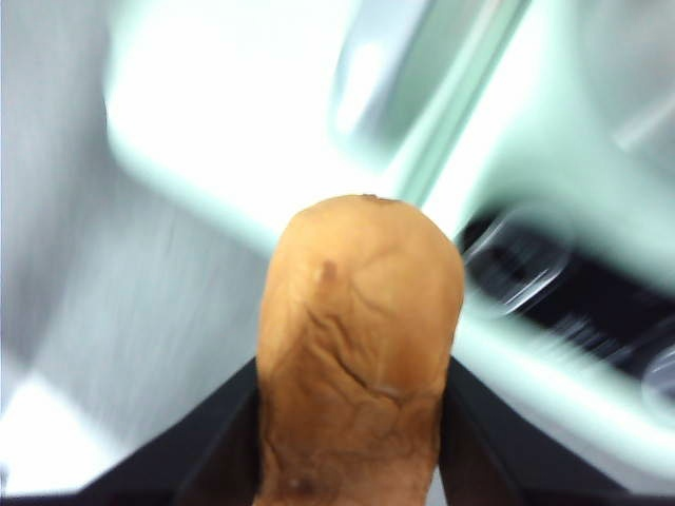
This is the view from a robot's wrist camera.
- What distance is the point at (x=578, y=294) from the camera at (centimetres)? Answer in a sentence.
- From where the picture was taken, the point at (x=578, y=294) is about 20.2 centimetres away.
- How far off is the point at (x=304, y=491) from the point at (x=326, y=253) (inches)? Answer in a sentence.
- In the real scene, the point at (x=326, y=253) and the point at (x=304, y=491) are separated by 1.8 inches, point to point.
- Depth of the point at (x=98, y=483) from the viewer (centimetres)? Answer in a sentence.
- The z-distance from the camera to the point at (x=98, y=483) is 6.9 centimetres.
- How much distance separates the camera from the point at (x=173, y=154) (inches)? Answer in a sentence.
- The estimated depth of the point at (x=173, y=154) from the camera is 10.9 inches.
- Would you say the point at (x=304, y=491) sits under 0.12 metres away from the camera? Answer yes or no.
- Yes.
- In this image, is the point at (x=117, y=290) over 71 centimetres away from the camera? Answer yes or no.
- No.
